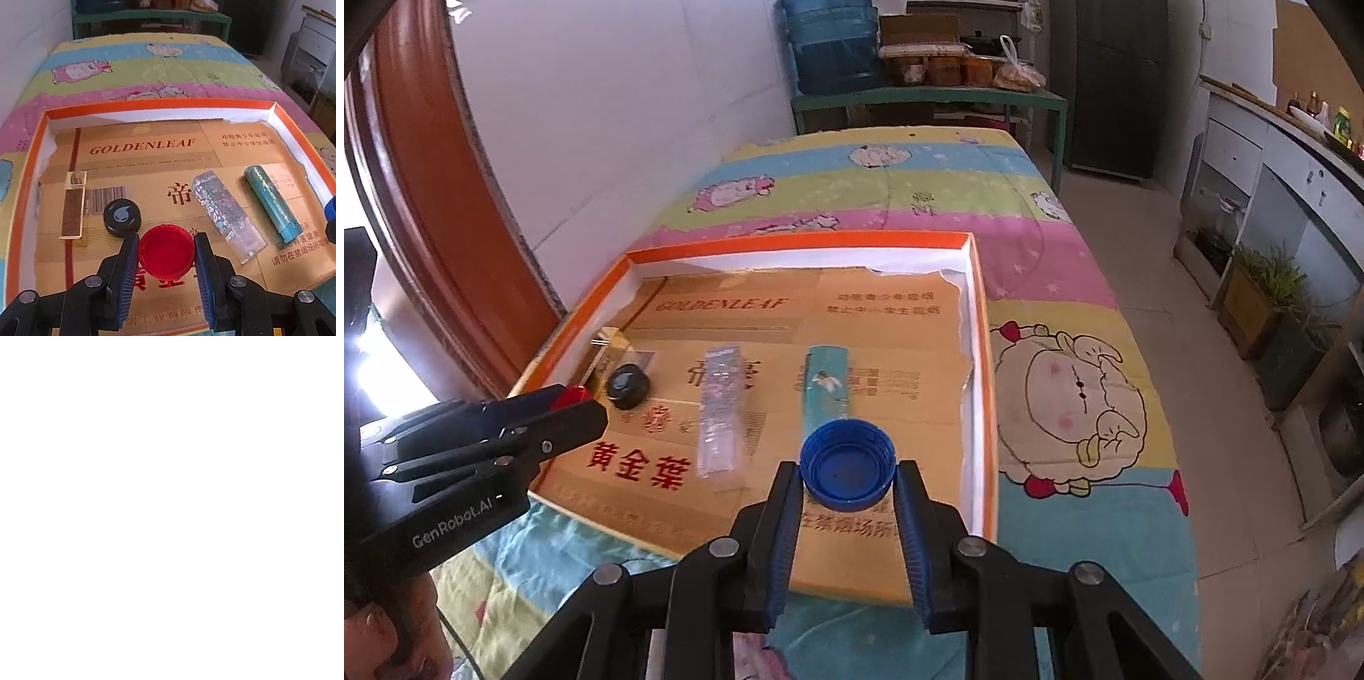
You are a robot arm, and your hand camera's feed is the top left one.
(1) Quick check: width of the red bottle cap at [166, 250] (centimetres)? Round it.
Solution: 3 centimetres
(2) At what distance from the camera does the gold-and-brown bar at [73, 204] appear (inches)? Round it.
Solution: 6 inches
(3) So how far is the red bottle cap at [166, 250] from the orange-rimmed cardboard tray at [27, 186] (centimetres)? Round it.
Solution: 13 centimetres
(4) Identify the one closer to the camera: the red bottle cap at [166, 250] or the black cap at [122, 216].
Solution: the red bottle cap
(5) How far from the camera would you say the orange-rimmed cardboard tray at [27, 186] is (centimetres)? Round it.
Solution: 17 centimetres
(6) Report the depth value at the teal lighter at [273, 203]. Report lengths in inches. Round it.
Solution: 7 inches
